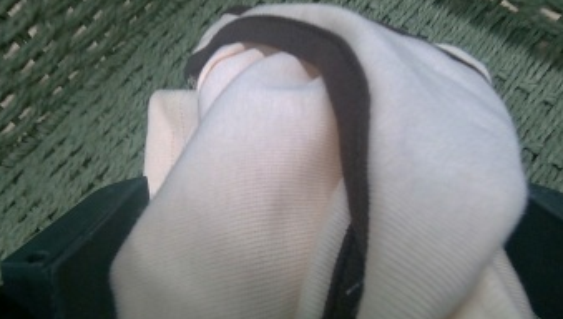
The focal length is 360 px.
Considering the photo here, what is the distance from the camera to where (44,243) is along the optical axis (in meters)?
0.062

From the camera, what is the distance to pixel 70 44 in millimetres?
155

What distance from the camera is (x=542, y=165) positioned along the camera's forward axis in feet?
0.492

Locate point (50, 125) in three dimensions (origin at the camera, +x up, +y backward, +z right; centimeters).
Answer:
(1.6, -16.6, -10.6)

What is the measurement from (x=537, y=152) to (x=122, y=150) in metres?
0.181

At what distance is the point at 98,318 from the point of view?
67 mm

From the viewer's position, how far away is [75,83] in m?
0.167

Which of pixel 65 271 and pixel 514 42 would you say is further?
pixel 514 42

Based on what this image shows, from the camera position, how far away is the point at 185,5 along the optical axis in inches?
7.45

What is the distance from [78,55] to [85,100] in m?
0.021

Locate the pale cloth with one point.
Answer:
[326,208]

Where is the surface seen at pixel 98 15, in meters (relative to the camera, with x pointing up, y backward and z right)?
(0.063, -0.159, -0.080)

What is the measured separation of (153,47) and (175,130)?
67 millimetres

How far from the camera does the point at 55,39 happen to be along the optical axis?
14.8 cm

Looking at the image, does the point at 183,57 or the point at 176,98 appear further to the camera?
the point at 183,57

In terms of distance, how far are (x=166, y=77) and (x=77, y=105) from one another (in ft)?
0.144

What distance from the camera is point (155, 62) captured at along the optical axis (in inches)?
6.98
